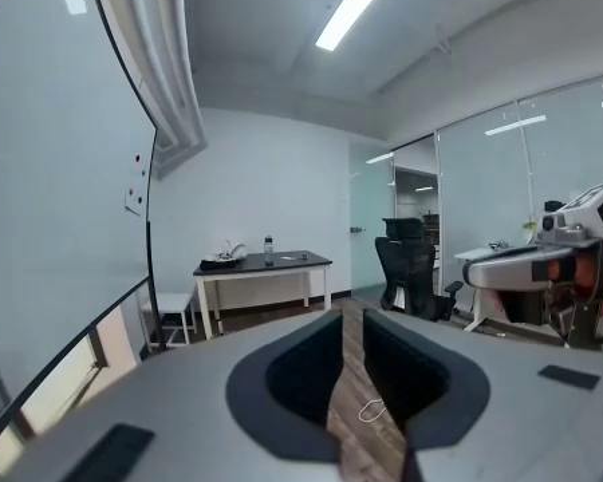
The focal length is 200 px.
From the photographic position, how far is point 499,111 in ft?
4.076

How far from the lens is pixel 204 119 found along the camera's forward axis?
219.3 centimetres

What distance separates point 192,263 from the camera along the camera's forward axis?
2277 mm

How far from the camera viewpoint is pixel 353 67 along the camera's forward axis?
2.224m

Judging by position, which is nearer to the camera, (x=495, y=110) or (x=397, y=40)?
(x=495, y=110)

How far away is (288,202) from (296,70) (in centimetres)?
198.1

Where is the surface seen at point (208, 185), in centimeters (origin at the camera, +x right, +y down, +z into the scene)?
(-110.1, -61.7, 228.3)

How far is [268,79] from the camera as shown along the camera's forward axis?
2.353m

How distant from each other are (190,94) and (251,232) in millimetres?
1586

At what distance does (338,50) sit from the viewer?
192.3 centimetres

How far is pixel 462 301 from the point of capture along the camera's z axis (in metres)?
1.877

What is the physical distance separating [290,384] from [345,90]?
3674 mm

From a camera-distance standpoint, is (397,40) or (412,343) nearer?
(412,343)

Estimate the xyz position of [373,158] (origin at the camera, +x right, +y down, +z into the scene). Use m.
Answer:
(1.142, -1.351, 2.970)

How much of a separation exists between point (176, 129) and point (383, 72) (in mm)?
2861

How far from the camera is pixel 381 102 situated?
9.564ft

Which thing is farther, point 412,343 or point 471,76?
point 471,76

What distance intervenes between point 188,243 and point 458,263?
10.583ft

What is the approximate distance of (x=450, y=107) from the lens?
1.788 m

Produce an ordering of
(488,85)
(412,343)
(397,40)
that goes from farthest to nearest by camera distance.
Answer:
(397,40)
(488,85)
(412,343)

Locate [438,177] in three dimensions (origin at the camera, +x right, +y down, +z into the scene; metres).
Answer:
(1.816, -0.835, 2.199)

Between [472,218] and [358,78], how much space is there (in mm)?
2680

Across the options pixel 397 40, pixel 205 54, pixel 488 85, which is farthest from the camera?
pixel 205 54
